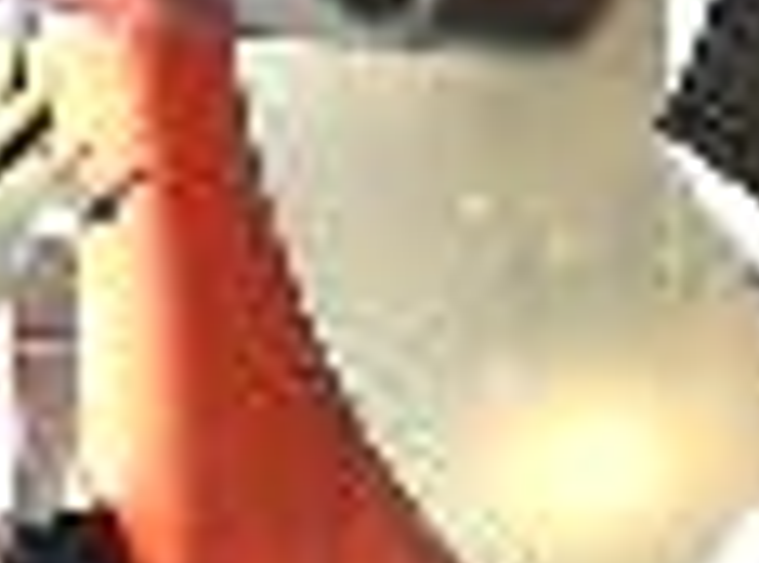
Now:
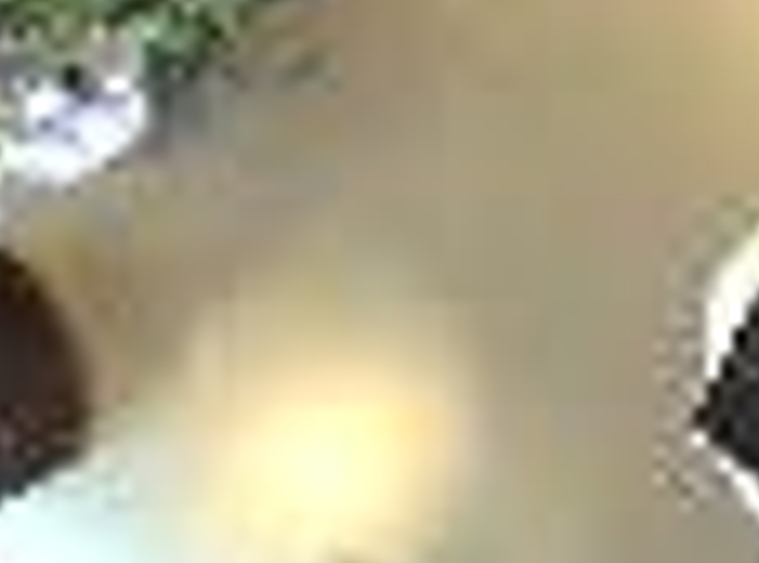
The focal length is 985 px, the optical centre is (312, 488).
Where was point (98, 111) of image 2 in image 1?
out of view
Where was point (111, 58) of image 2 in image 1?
out of view
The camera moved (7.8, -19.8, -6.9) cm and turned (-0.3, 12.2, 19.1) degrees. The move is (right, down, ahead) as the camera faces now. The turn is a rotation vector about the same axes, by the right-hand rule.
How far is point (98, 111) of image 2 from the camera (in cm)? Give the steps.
Match in image 1: out of view, so can't triangulate
Depth ≈ 30.6 cm
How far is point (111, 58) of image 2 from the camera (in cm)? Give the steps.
Match in image 1: out of view, so can't triangulate
Depth ≈ 30.1 cm
